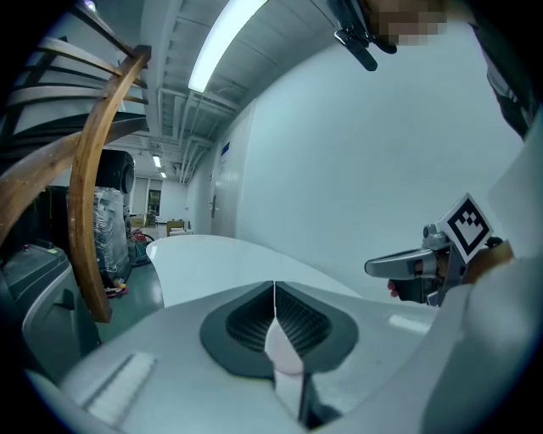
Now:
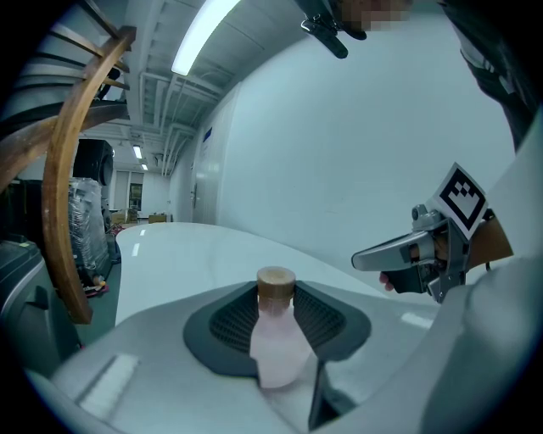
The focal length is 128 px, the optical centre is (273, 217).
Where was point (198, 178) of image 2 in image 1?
[216, 189]
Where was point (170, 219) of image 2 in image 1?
[188, 226]
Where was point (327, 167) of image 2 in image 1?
[340, 192]
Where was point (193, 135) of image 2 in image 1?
[211, 147]
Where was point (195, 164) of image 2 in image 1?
[213, 175]
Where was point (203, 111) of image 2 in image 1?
[220, 125]
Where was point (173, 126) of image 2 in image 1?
[191, 139]
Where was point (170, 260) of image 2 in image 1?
[201, 275]
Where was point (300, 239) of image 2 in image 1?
[314, 256]
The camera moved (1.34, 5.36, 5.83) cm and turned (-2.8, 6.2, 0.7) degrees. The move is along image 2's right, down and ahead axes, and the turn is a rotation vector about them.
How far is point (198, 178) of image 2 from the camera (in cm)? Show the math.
In image 1: (216, 189)
Lens distortion: too large to triangulate
Estimated depth ~ 146.5 cm
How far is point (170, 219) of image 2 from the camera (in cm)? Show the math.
In image 1: (188, 226)
Lens distortion: too large to triangulate
Estimated depth ~ 337.4 cm
